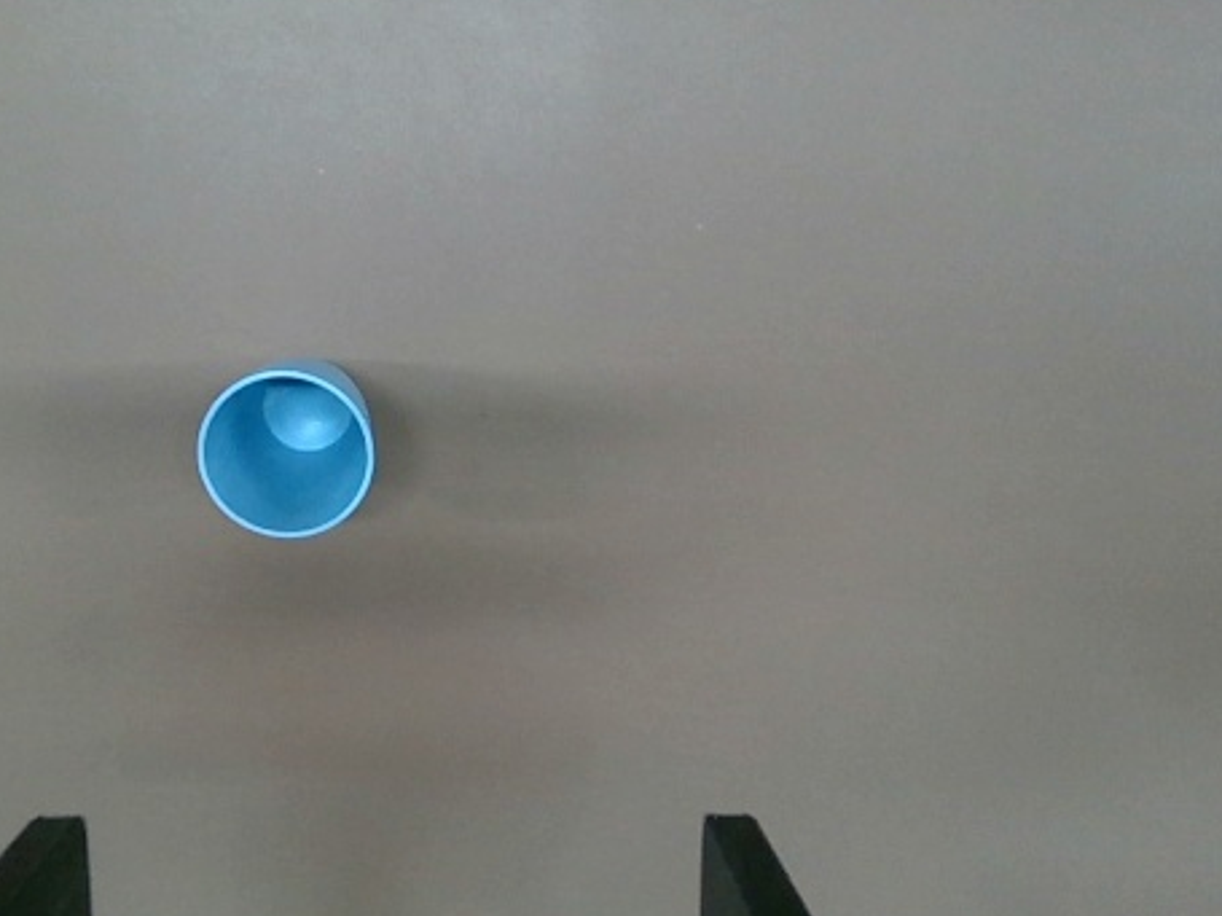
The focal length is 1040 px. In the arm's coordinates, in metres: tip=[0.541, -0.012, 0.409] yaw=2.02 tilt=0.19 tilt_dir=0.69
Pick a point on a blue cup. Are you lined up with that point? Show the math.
Blue cup: pixel (286, 439)
Where the gripper would land: (408, 350)
Gap right in the image ~ -0.068 m
Gap up in the image ~ -0.045 m
Image right, in the arm's axes = (cos(yaw), sin(yaw)) = (cos(2.02), sin(2.02)) = (-0.434, 0.901)
Image up, in the arm's axes = (-sin(yaw), cos(yaw)) = (-0.901, -0.434)
Move = gap right * image right + gap up * image up = -0.068 * (-0.434, 0.901) + (-0.045) * (-0.901, -0.434) = (0.070, -0.042) m
Goal = tip + move = (0.541, -0.012) + (0.070, -0.042) = (0.611, -0.054) m
Distance to move = sqrt(0.070**2 + (-0.042)**2) = 0.082 m
Lined up (within 0.02 m)? 0.082 >= 0.02, so no
